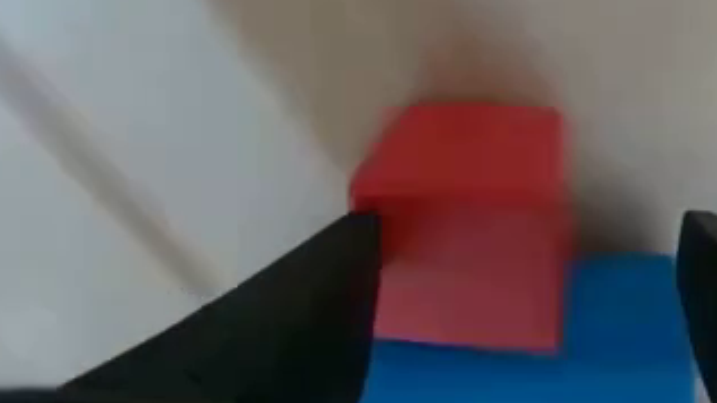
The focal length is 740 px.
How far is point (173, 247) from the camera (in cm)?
14.3
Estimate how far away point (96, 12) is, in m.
0.122
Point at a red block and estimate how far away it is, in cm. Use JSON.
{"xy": [460, 218], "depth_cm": 10.3}
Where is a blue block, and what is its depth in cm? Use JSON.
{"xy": [602, 354], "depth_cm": 11.6}
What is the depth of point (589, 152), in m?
0.134
